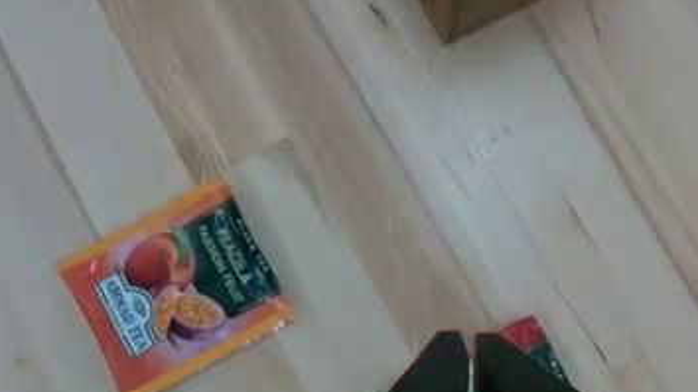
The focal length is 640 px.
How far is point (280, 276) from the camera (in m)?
0.259
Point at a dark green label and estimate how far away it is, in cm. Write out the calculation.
Pixel: (235, 278)
Endpoints: (201, 218), (249, 308)
Size in the image = √((249 - 201)² + (308 - 218)²) = 102 px
True size ≈ 4.2 cm
Depth = focal length · true size / size in the image = 640 · 4.2 / 102 = 26.4 cm
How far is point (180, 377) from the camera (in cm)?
25.0
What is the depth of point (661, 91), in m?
0.271
